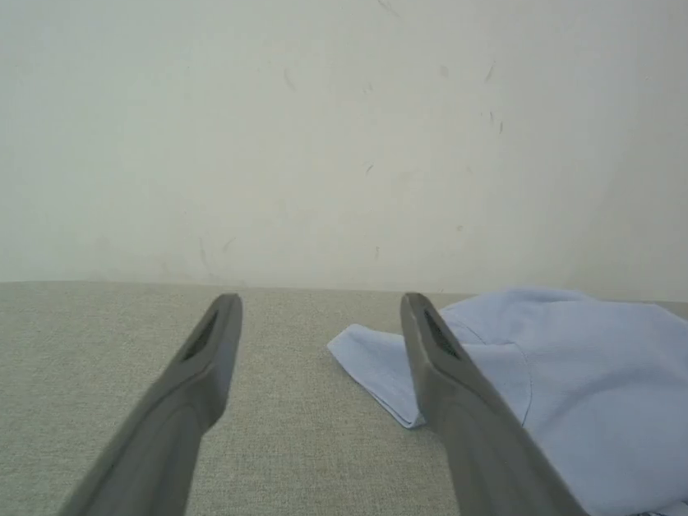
Judging by depth only, is the garment @ 634,405 nearer to the viewer than the spot at 34,58? (Y/N)
Answer:
Y
Could you work out the distance between the garment @ 634,405 and the spot at 34,58?
Answer:
About 69 centimeters
Can you see whether the spot at 251,263 or the spot at 77,398 is farther from the camera?
Answer:
The spot at 251,263
How much distance separates the camera from the spot at 439,255?
Answer:
About 66 centimeters
Report the depth value at the spot at 453,78.
Answer:
About 54 centimeters
distance from camera to the spot at 256,122?
Answer:
About 54 centimeters
